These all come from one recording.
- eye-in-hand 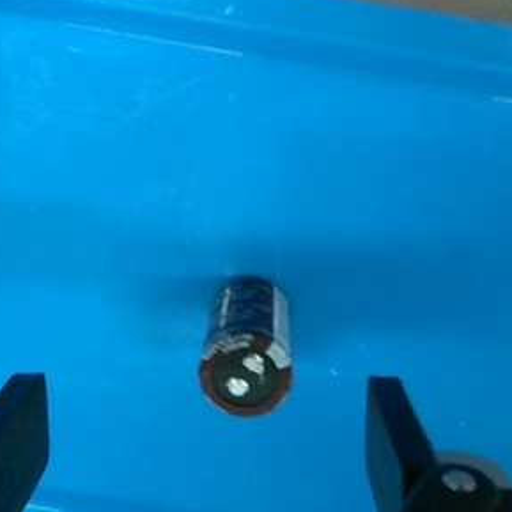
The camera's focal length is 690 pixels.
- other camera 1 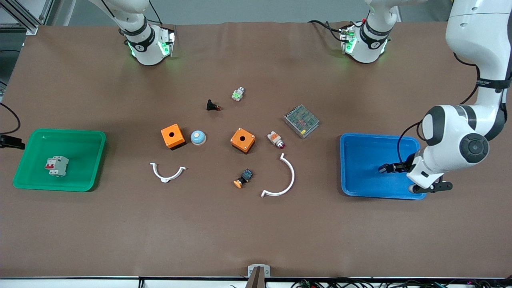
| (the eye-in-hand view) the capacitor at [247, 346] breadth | 2.6 centimetres |
